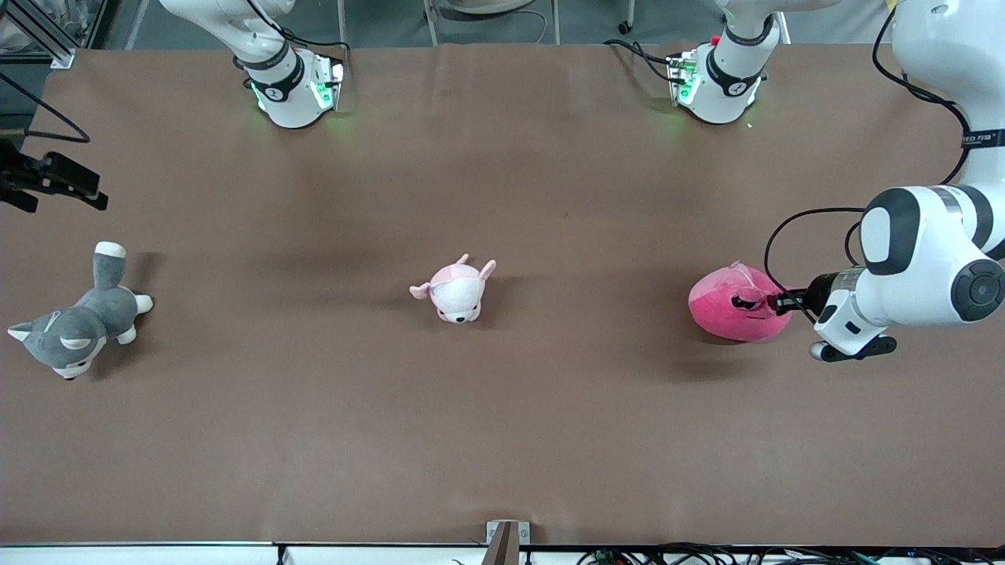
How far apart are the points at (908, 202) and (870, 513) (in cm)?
65.8
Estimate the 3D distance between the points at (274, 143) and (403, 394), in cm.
71.5
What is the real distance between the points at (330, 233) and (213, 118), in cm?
46.4
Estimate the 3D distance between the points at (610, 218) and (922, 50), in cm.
65.5
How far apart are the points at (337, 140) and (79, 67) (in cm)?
75.1
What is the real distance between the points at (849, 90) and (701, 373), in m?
0.855
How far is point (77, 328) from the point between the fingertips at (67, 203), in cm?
41.4
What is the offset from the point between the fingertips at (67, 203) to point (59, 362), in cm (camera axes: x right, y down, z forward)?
-26.0, 25.4, 29.1
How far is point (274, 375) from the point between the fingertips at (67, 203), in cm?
50.7
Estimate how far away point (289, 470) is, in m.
1.011
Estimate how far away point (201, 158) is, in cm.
126.7
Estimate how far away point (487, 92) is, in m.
1.313
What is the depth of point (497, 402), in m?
1.051
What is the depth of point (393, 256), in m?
1.166
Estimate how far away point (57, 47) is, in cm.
136.2
